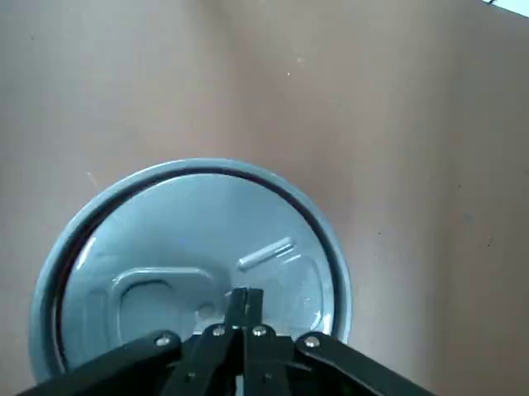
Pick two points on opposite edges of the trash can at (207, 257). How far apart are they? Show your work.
True size ≈ 14.9 cm
Edges: (38, 280), (336, 241)
Size in the image = √((336 − 38)² + (280 − 241)²) = 301 px
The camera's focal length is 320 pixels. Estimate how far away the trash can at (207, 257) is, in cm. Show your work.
Depth = focal length × true size ÷ size in the image = 320 × 14.9 ÷ 301 = 15.8 cm
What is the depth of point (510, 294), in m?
0.482
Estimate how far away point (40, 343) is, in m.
0.143
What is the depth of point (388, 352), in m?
0.423
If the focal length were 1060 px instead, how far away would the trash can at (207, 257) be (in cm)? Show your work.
Depth = focal length × true size ÷ size in the image = 1060 × 14.9 ÷ 301 = 52.5 cm
